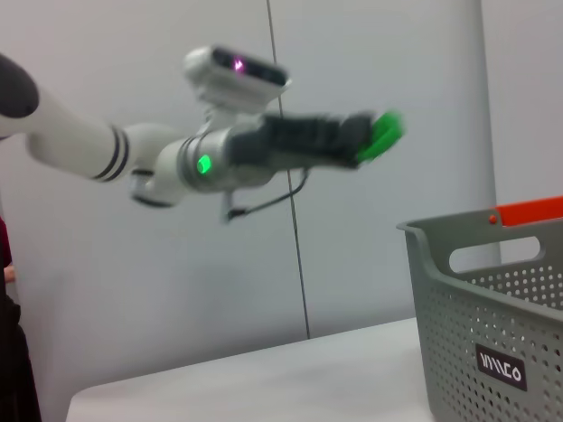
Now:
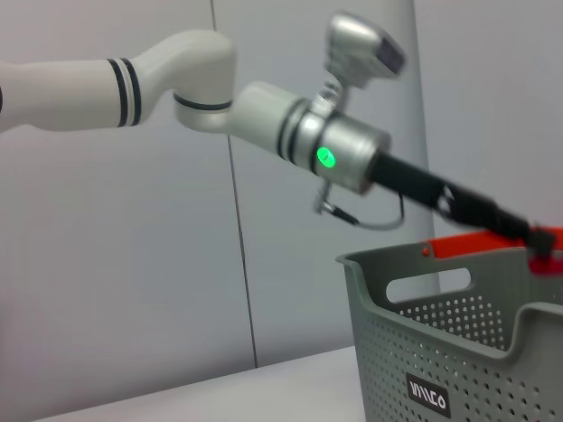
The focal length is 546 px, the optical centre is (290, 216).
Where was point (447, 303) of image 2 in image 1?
[515, 273]
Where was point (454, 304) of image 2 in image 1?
[522, 274]
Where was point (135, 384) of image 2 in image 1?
[191, 352]
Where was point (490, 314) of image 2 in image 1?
[561, 285]
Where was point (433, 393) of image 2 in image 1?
[507, 365]
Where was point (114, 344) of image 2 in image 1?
[170, 312]
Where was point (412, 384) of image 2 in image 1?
[482, 356]
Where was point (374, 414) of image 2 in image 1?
[438, 386]
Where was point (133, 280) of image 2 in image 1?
[187, 249]
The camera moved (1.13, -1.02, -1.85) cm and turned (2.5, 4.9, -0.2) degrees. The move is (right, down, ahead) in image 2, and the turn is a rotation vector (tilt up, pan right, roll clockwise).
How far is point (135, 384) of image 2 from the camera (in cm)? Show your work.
Match in image 1: (191, 352)
Lens distortion: small
Corrected for the turn = (191, 352) rotated by (-2.5, -4.9, 0.2) degrees = (140, 380)
Shift in x = 140 - 135 = 5 px, too small to triangulate
Depth by eye ≈ 81.6 cm
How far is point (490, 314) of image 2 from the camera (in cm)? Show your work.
Match in image 1: (561, 285)
Lens distortion: small
Corrected for the turn = (561, 285) rotated by (-2.5, -4.9, 0.2) degrees = (506, 307)
Shift in x = 506 - 490 = 16 px
Pixels from centre = 506 - 290 = 216 px
Depth = (focal length × move right - pixels from centre × move ahead) / shift = (546 × 1.13 - 216 × (-1.85)) / 16 = (616.98 - (-399.6)) / 16 = 1016.58 / 16 = 63.5 cm
